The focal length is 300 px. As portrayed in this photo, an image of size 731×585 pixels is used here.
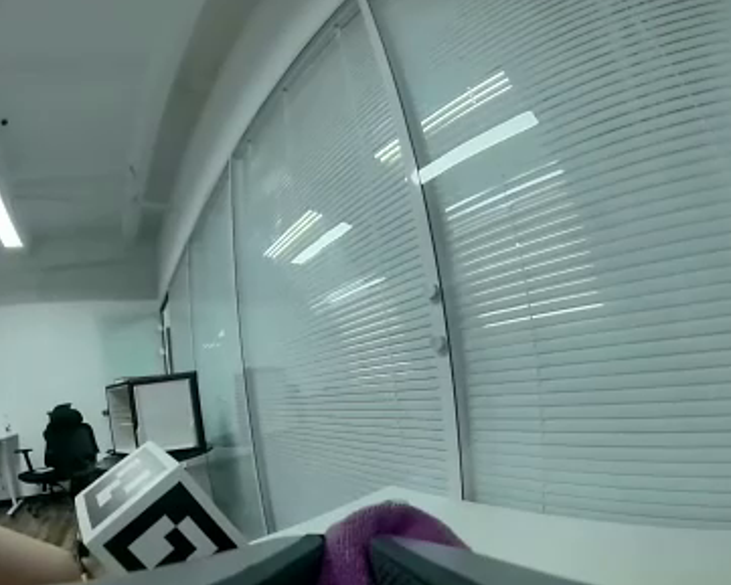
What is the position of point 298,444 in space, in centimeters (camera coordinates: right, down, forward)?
(-24.3, 54.3, 99.5)

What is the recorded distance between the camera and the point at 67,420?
71.67 inches

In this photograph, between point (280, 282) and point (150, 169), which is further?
point (150, 169)

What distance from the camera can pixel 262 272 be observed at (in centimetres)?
130.6

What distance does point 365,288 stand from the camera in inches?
32.25

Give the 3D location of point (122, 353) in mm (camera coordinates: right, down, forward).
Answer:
(-3153, 604, 3274)

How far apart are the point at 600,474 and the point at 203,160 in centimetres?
274.7

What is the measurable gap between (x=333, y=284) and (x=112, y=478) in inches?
31.83

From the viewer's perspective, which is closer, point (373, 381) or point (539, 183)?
point (539, 183)

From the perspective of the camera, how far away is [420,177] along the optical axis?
71.6 cm

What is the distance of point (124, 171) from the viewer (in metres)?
2.78

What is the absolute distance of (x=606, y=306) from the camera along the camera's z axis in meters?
0.43

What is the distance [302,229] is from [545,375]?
34.65 inches

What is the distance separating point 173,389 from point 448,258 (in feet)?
5.11

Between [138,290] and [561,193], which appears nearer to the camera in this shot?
[561,193]

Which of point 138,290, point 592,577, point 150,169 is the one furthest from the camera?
point 138,290

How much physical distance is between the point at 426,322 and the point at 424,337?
31 millimetres

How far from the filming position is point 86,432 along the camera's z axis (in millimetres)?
1853

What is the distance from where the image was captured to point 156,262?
401.0 cm

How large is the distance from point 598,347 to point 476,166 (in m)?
0.41

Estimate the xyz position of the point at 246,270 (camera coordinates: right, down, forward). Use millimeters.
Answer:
(-569, -124, 1449)

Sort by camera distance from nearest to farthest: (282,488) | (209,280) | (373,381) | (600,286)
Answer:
(600,286) → (373,381) → (282,488) → (209,280)

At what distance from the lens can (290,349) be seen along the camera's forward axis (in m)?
1.07
